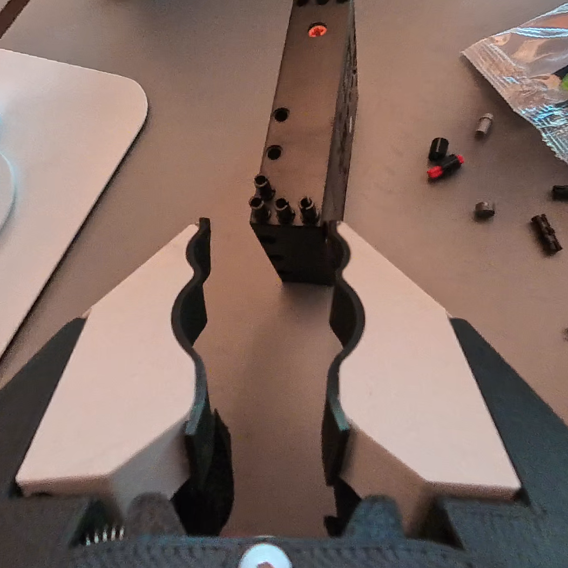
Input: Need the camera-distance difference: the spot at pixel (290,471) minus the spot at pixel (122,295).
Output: approx. 0.070 meters
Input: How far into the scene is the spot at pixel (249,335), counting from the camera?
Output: approx. 0.189 meters
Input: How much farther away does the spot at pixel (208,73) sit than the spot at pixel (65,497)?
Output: approx. 0.185 meters
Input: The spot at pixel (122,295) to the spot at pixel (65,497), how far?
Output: approx. 0.047 meters
